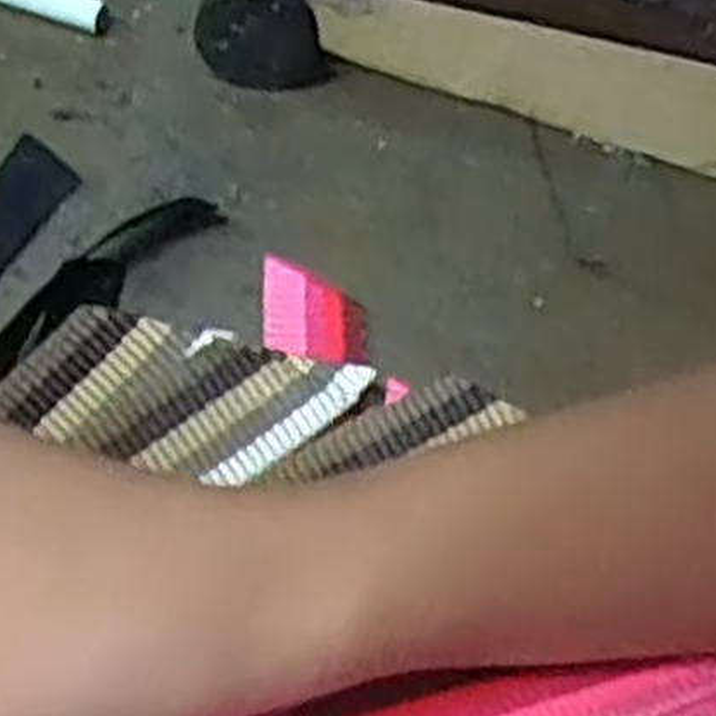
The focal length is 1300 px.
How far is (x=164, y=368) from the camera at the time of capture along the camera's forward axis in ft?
0.983

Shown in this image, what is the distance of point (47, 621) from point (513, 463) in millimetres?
88

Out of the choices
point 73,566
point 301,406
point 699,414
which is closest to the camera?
point 73,566

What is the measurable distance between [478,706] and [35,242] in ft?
0.550

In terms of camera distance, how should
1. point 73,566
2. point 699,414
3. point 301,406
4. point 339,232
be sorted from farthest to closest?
point 339,232, point 301,406, point 699,414, point 73,566

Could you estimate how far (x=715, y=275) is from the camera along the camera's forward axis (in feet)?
1.139

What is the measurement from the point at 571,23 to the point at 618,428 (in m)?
0.169

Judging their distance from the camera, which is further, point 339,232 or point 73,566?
point 339,232

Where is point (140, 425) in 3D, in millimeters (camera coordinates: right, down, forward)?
(-50, 15, 297)

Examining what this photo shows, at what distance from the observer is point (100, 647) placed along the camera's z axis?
198mm

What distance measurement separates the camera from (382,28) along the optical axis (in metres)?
0.379

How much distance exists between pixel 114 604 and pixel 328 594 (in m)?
0.035

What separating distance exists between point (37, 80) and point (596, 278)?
163 mm

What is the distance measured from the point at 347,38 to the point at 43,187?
9.7 centimetres

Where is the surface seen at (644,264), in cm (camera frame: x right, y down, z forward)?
(7.6, -2.4, 34.6)

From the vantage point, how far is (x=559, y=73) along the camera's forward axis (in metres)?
0.373

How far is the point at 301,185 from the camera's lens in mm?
352

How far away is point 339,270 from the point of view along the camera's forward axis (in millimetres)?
339

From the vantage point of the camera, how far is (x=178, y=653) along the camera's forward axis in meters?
0.201

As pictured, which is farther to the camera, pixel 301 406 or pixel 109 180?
pixel 109 180

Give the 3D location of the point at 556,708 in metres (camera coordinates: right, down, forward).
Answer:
(0.041, 0.072, 0.263)

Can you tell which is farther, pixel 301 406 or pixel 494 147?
pixel 494 147

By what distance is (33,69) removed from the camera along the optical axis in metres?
0.368
